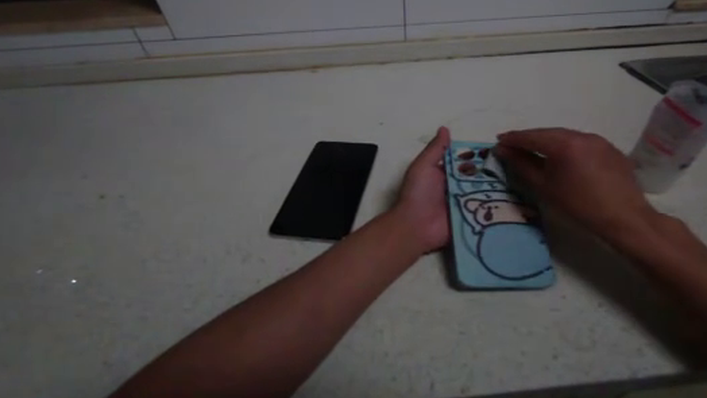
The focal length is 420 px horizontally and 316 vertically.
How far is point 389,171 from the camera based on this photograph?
1.475 ft

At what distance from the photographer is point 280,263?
389 millimetres

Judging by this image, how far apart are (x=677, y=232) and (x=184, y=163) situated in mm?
474

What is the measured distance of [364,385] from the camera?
1.032ft

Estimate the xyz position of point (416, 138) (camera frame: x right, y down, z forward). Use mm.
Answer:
(73, -92, 484)

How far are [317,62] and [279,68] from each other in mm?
64

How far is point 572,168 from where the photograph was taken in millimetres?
292

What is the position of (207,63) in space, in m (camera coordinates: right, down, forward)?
(-0.238, -0.287, 0.651)

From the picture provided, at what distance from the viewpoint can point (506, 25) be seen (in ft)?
1.99

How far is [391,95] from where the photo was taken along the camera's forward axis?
1.853ft

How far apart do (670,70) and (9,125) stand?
98.6 cm

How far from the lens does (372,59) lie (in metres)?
0.65

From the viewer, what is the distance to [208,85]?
0.66m

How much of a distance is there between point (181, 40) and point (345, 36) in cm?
25.7

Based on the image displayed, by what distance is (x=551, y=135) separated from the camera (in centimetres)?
30.6

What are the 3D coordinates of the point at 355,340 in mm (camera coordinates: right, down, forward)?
(3, 126, 338)

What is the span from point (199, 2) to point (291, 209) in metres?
0.45

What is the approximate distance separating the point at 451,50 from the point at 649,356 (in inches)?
22.62
